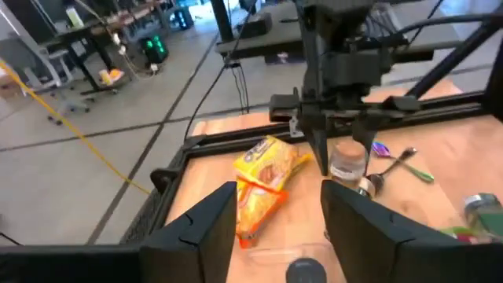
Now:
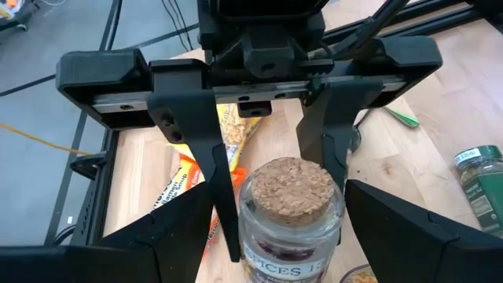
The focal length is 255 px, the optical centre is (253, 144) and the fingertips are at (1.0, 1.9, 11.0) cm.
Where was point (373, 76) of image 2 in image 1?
[388, 110]
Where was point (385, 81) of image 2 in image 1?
[392, 112]
